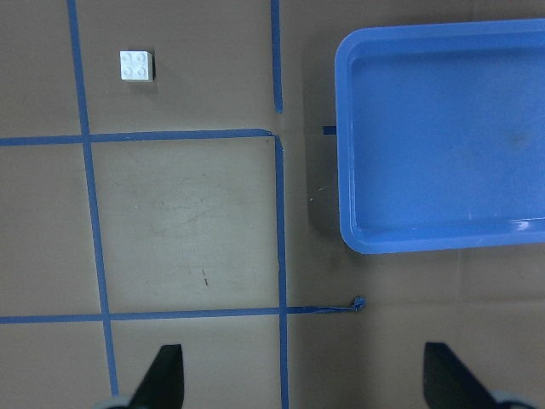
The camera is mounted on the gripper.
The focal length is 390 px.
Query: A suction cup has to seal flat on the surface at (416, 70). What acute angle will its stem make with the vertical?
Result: 1 degree
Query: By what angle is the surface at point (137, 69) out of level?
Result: 3 degrees
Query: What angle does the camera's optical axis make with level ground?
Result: 80 degrees
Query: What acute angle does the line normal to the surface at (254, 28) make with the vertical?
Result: 0 degrees
